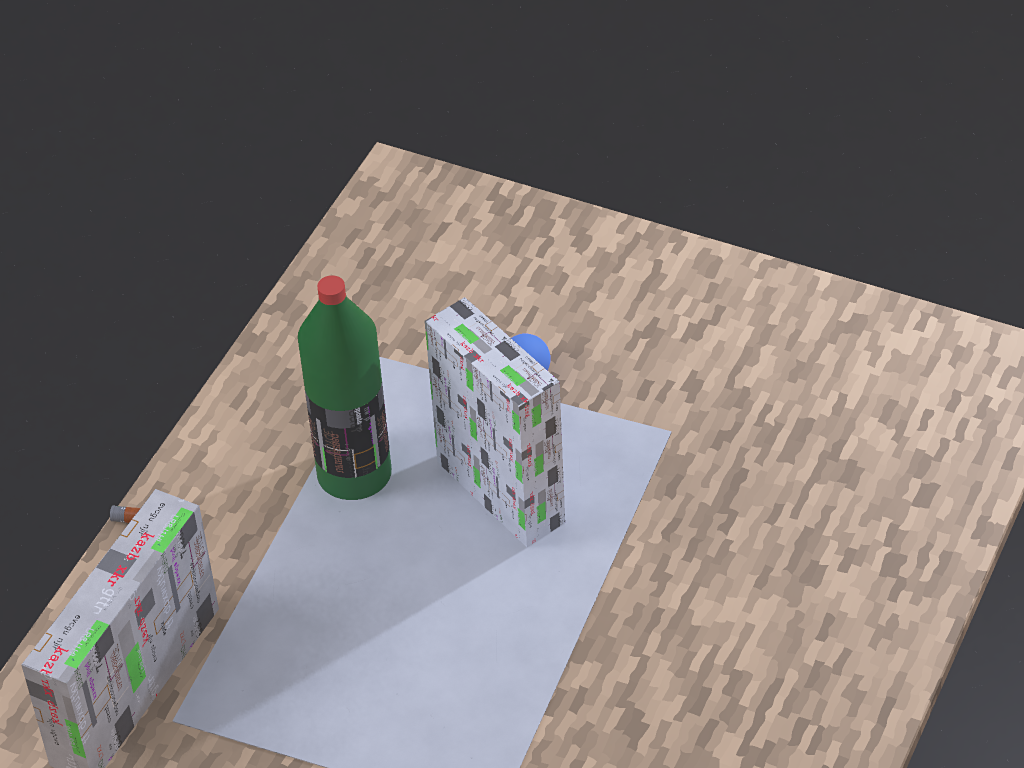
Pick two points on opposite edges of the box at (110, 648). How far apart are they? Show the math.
Physical size ≈ 28.9 cm
Edges: (43, 743), (202, 522)
Size in the image = sqrt((202 - 43)^2 + (743 - 522)^2) = 272 px
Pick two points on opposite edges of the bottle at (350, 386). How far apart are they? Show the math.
Physical size ≈ 8.5 cm
Edges: (305, 391), (381, 383)
Size in the image = sqrt((381 - 305)^2 + (391 - 383)^2) = 76 px
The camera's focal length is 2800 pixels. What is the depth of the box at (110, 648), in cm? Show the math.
Distance from the camera = focal length * physical size / size in the image = 2800 * 28.9 / 272 = 297.5 cm
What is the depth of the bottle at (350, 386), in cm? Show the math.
Distance from the camera = focal length * physical size / size in the image = 2800 * 8.5 / 76 = 313.2 cm
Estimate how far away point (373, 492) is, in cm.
325.1
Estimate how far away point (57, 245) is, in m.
4.670
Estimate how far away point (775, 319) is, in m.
3.421
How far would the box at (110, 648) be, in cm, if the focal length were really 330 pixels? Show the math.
Distance from the camera = focal length * physical size / size in the image = 330 * 28.9 / 272 = 35.1 cm
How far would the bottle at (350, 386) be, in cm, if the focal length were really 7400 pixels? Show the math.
Distance from the camera = focal length * physical size / size in the image = 7400 * 8.5 / 76 = 827.6 cm
